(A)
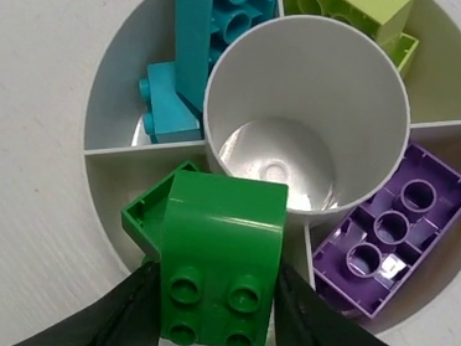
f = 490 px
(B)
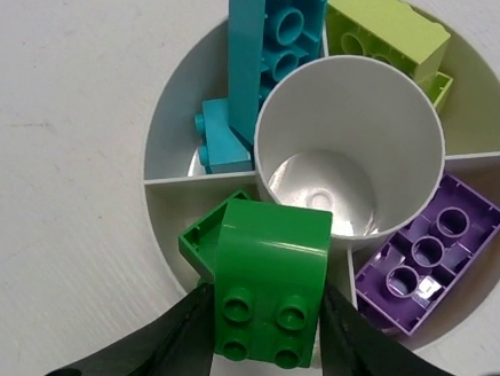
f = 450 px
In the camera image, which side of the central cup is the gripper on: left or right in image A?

Left.

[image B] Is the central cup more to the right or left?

Right.

